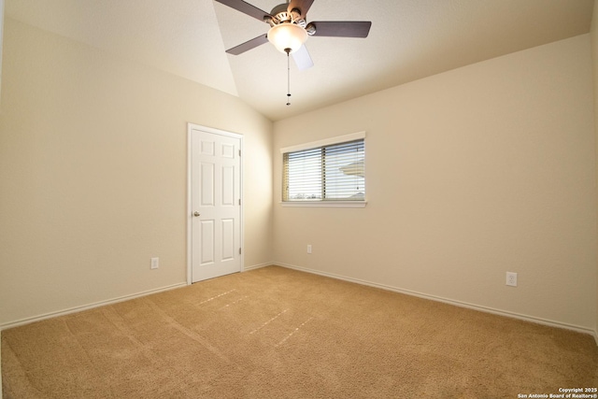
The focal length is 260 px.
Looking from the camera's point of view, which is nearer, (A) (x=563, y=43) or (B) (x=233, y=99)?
(A) (x=563, y=43)

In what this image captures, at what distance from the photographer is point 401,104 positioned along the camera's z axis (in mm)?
3154

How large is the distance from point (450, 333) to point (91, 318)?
3201mm

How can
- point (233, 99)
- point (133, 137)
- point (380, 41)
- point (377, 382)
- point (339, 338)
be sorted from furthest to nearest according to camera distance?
1. point (233, 99)
2. point (133, 137)
3. point (380, 41)
4. point (339, 338)
5. point (377, 382)

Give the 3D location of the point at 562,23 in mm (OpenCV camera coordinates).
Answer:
(2107, -1407, 2113)

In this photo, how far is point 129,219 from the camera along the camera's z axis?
9.71 feet

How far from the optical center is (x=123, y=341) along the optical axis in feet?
6.73

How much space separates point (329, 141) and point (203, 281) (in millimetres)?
2621

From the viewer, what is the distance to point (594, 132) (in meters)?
2.12

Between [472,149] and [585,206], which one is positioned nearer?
[585,206]

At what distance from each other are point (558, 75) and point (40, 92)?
181 inches

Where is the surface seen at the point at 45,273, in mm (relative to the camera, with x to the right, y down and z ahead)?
(-2352, 684, 2445)

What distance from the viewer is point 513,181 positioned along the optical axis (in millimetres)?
2453

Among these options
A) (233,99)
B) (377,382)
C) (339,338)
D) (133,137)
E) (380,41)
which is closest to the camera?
(377,382)

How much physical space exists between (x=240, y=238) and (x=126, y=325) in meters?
1.94

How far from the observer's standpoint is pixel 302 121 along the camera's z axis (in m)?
4.21

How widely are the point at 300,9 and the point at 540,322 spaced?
3.17 m

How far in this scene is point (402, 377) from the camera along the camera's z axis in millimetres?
1630

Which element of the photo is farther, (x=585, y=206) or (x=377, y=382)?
(x=585, y=206)

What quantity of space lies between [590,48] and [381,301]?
113 inches

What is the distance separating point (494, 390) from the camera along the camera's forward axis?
5.01 feet

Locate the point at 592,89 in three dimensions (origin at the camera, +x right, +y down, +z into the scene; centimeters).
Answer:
(237, -89, 213)

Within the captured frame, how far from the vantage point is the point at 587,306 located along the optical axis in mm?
2152
